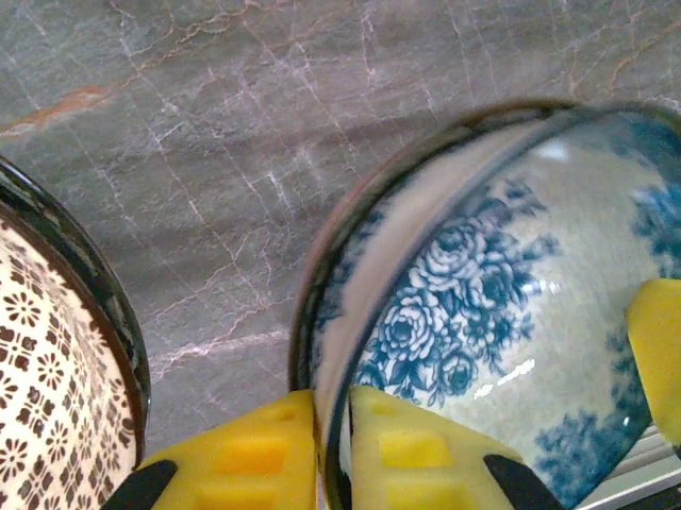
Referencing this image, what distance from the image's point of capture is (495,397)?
14.3cm

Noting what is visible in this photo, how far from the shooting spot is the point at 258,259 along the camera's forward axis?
0.471 feet

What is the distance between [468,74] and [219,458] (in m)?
0.143

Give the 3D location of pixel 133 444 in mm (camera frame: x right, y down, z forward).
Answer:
(-37, 34, 76)

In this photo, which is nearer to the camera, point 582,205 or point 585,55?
point 582,205

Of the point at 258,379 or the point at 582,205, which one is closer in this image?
the point at 582,205

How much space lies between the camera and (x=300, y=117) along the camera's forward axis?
13.6 centimetres

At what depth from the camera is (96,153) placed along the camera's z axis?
12.2 centimetres

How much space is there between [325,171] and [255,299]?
1.98 inches

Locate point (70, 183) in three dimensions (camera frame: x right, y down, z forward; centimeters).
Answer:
(-7.8, -2.1, 12.2)

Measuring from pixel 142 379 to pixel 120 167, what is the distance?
0.074 m

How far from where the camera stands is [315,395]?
8.3 centimetres

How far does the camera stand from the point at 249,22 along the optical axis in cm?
12.5

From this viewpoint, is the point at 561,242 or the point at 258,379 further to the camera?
the point at 258,379

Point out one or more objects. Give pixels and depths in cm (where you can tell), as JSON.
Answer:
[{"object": "blue-white bowl", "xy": [479, 308]}, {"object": "brown-and-white patterned bowl", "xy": [53, 371], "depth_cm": 10.6}]

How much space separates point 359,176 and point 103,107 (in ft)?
0.266

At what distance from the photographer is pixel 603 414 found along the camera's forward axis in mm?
135

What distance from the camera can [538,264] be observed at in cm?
13.5
